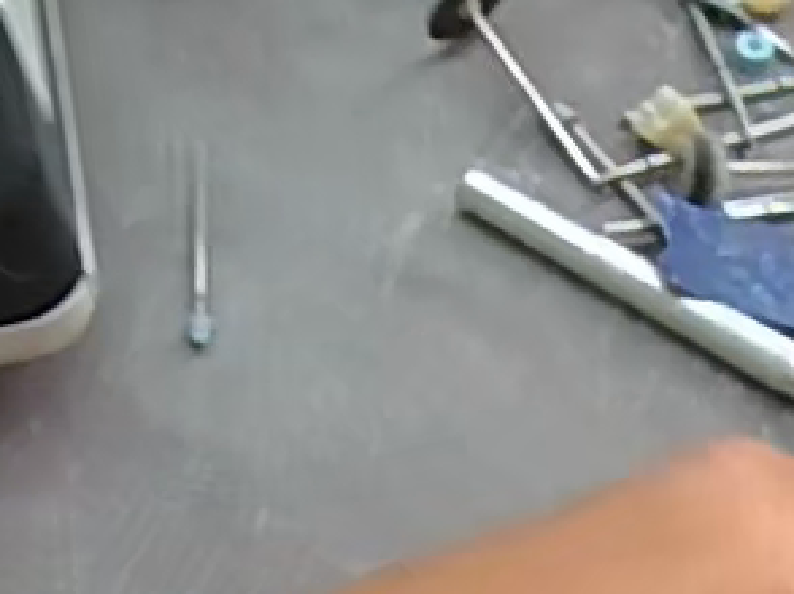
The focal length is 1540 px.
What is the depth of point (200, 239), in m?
0.270
